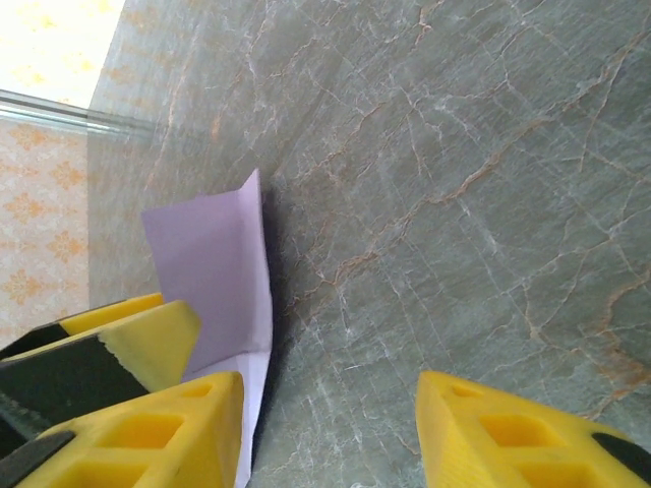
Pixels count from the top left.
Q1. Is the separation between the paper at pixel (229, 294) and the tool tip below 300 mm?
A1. yes

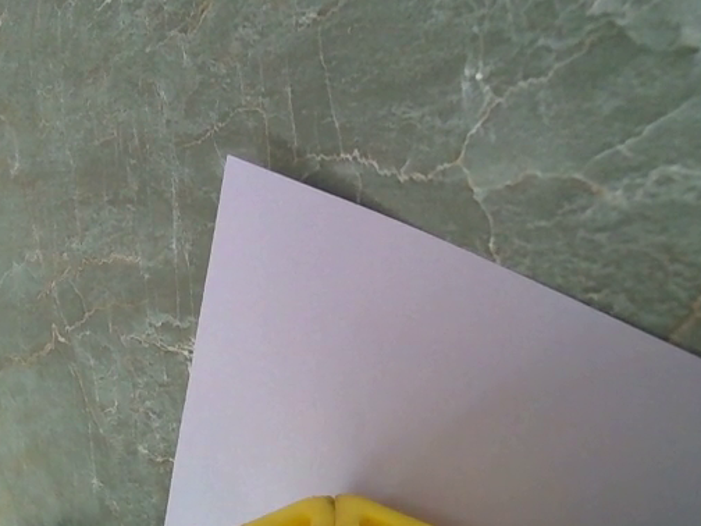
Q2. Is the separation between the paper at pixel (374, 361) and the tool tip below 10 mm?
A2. no

